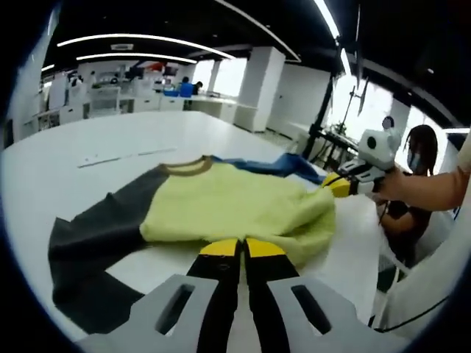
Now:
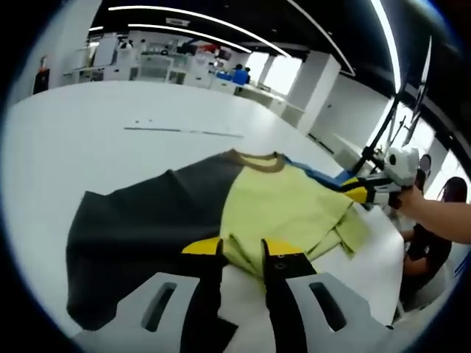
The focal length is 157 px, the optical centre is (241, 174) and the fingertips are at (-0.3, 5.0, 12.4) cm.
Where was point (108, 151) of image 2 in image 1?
[68, 189]
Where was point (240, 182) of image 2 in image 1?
[163, 189]
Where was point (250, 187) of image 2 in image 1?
[174, 192]
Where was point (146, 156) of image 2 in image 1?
[94, 186]
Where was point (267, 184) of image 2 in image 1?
[192, 185]
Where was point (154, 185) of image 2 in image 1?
[100, 206]
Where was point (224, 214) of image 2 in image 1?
[148, 217]
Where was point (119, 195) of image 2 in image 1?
[78, 218]
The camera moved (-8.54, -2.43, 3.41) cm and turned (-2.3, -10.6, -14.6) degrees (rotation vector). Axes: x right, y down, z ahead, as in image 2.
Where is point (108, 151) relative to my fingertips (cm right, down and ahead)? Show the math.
Match in image 1: (68, 189)
Lens distortion: too large to triangulate
Depth: about 17.5 cm
Right of the camera: about -20.7 cm
Down from the camera: about -3.5 cm
Offset = (right, down, depth) - fingertips = (-20.7, -3.5, 17.5) - (-0.3, 5.0, 12.4) = (-20.4, -8.5, 5.1) cm
Would closing now pinch that exact spot? no
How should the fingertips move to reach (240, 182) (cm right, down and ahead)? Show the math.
Match in image 1: (163, 189)
Lens distortion: too large to triangulate
Depth: about 23.5 cm
Right of the camera = (x - centre x) * depth / focal length = (240 - 241) * 23.5 / 157 = -0.1 cm
Down from the camera = (y - centre y) * depth / focal length = (182 - 174) * 23.5 / 157 = 1.2 cm
Offset = (right, down, depth) - fingertips = (-0.1, 1.2, 23.5) - (-0.3, 5.0, 12.4) = (0.2, -3.8, 11.1) cm
Would closing now pinch that exact spot? no
